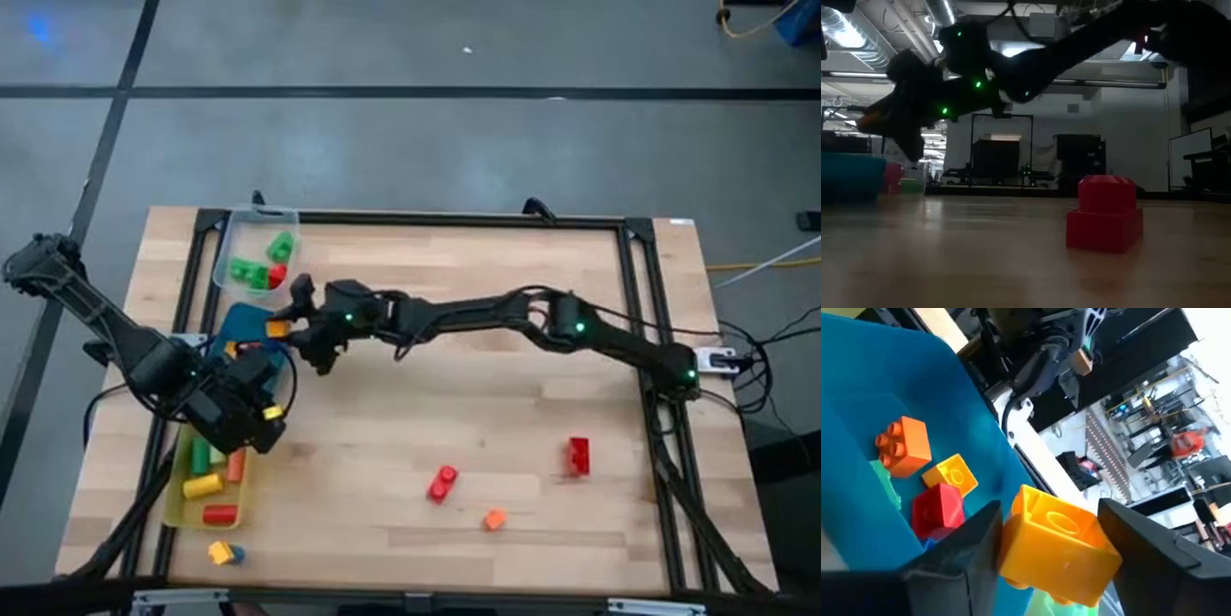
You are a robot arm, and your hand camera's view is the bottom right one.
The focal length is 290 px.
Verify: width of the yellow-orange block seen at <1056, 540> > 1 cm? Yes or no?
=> Yes
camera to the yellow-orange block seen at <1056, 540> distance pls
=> It's about 83 mm away.
